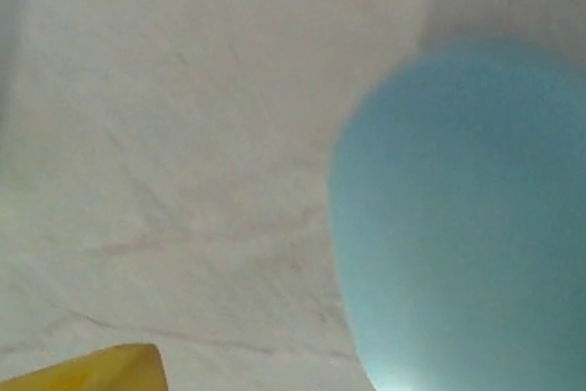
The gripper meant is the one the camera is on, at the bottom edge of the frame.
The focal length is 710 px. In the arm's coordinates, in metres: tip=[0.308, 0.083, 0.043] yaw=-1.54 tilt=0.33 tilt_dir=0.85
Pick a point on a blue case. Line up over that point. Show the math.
Blue case: at (483, 239)
Going straight down, the gripper lands at: (416, 352)
Gap right in the picture ~ 0.010 m
Gap up in the picture ~ 0.018 m
Picture right, in the arm's axes = (cos(yaw), sin(yaw)) = (cos(-1.54), sin(-1.54)) = (0.031, -1.000)
Picture up, in the arm's axes = (-sin(yaw), cos(yaw)) = (1.000, 0.031)
Move = gap right * picture right + gap up * picture up = 0.010 * (0.031, -1.000) + 0.018 * (1.000, 0.031) = (0.018, -0.009) m
Goal = tip + move = (0.308, 0.083) + (0.018, -0.009) = (0.326, 0.074) m
Distance to move = sqrt(0.018**2 + (-0.009)**2) = 0.02012 m
Lined up already (within 0.02 m)? 0.02012 >= 0.02, so no
